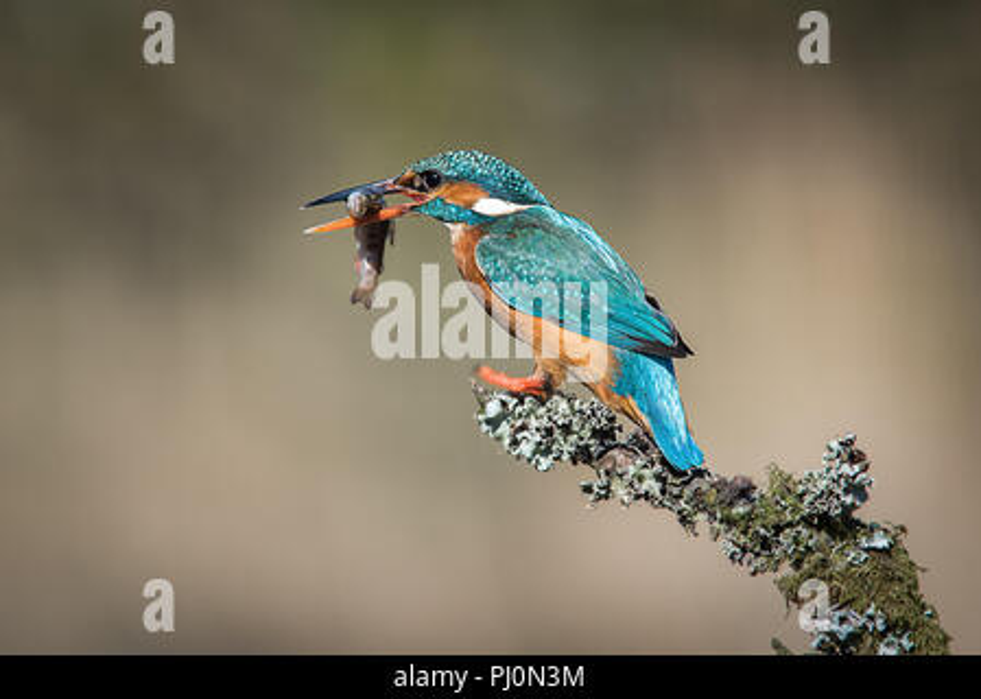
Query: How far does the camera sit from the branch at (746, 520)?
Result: 446 mm
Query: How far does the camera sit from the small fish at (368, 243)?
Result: 492 mm
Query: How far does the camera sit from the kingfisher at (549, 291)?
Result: 479 mm
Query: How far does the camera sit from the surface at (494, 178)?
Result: 490 mm
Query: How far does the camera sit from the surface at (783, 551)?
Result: 442 mm
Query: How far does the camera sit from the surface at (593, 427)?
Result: 472 mm
